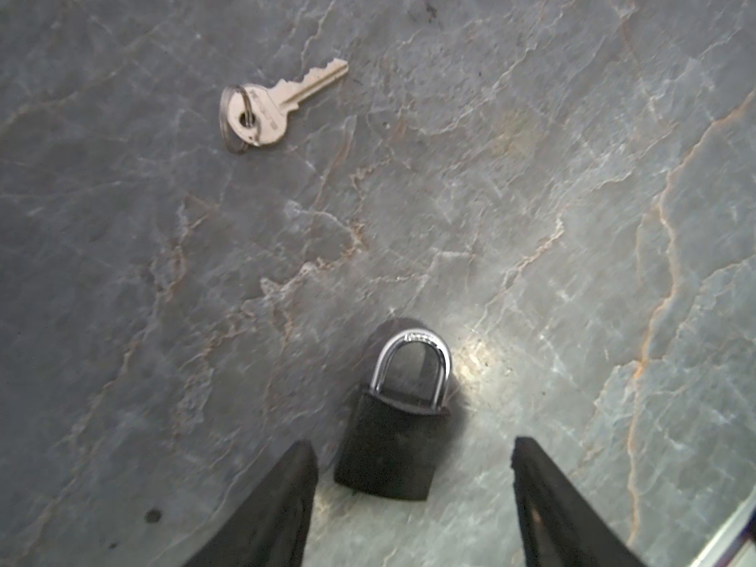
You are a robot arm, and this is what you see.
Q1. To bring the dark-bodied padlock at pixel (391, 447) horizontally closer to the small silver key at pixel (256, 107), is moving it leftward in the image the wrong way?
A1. no

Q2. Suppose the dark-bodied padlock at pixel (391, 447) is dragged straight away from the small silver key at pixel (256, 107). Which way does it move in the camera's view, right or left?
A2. right

